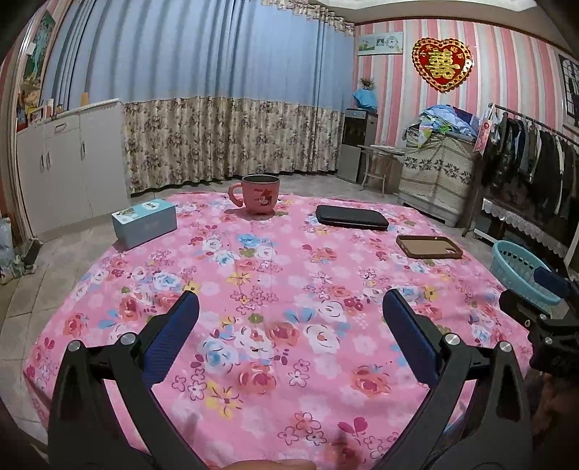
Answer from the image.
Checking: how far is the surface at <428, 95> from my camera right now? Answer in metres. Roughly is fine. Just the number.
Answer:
1.99
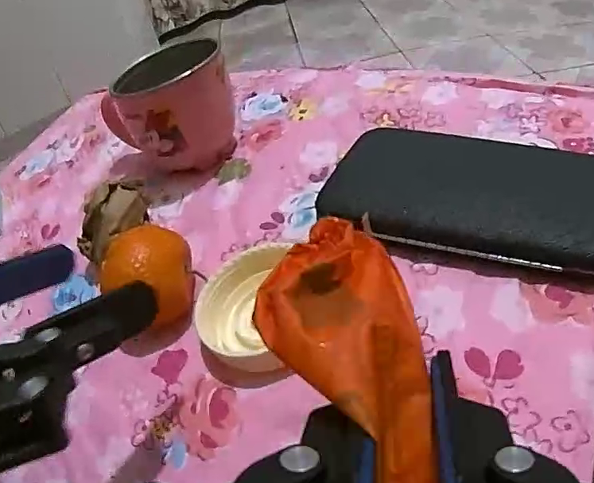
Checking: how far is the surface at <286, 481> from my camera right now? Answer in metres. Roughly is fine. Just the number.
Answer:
0.07
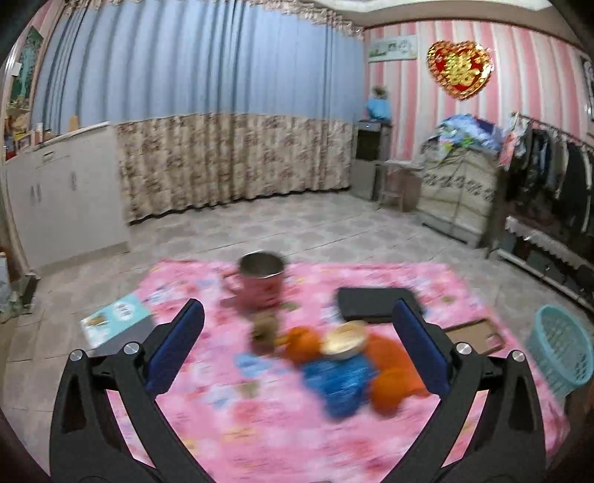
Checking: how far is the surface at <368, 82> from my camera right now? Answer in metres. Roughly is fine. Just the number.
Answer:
2.61
